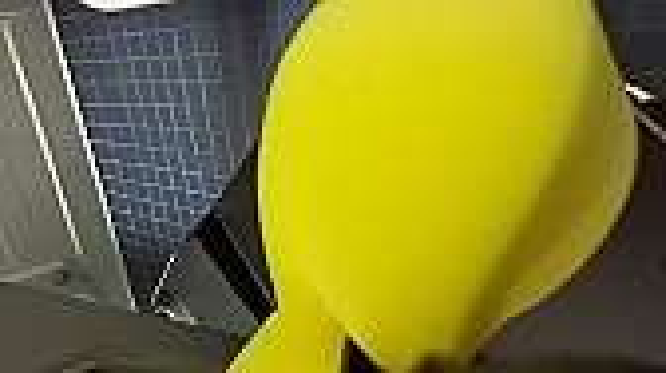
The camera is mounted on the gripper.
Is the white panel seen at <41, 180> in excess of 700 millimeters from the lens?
yes
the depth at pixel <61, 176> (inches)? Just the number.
37.5
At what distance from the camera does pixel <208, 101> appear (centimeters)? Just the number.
72.5
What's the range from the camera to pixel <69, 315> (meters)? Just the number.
0.207
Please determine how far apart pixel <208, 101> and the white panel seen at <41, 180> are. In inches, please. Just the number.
22.2
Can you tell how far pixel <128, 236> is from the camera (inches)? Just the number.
41.8
